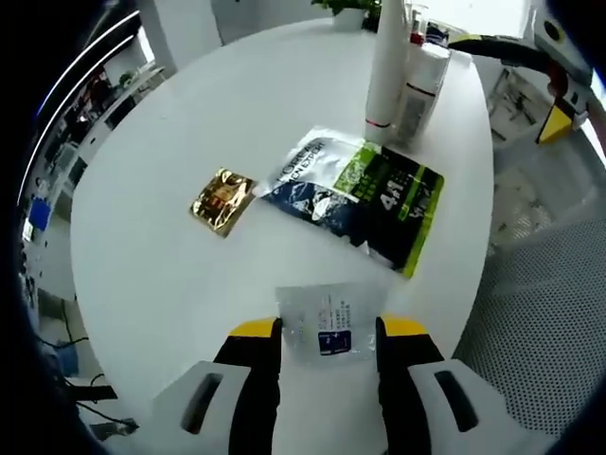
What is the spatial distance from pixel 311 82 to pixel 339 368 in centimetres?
38.6

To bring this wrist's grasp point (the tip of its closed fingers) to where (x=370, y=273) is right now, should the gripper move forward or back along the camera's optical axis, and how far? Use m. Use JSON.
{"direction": "forward", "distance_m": 0.027}

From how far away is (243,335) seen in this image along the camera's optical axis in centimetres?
8.1

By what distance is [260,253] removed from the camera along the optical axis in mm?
162

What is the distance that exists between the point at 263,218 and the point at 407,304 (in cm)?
14.2

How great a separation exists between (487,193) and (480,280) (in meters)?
0.108

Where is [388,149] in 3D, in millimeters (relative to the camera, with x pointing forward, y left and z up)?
(195, -71, 91)

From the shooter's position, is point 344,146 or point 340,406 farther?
point 344,146

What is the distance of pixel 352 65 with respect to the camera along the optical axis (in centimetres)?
30.7

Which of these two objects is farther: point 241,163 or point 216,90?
point 216,90

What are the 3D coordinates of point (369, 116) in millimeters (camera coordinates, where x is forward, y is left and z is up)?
(167, -45, 114)

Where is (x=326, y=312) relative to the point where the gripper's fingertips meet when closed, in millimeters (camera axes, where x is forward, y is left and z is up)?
(1, -5, -1)

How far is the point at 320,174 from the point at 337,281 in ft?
0.327

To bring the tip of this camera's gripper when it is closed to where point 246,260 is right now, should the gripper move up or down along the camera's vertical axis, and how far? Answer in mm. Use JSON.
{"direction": "up", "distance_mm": 28}

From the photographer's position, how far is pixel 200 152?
219 mm

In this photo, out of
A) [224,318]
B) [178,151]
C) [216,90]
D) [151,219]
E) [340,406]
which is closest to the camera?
[340,406]

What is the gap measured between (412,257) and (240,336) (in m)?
0.137

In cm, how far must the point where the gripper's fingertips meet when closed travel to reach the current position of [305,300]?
1.2

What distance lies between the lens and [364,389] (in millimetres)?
117

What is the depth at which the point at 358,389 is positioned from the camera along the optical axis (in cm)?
11.7

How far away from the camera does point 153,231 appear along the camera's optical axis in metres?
0.177

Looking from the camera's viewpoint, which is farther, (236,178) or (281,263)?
(236,178)

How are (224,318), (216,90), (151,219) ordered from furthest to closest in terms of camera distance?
(216,90) → (151,219) → (224,318)

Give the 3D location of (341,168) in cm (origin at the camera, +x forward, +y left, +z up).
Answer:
(18.8, -1.8, 6.3)

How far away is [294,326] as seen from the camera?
0.408 ft

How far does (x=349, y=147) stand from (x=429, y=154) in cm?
9.5

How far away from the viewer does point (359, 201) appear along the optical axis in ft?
0.565
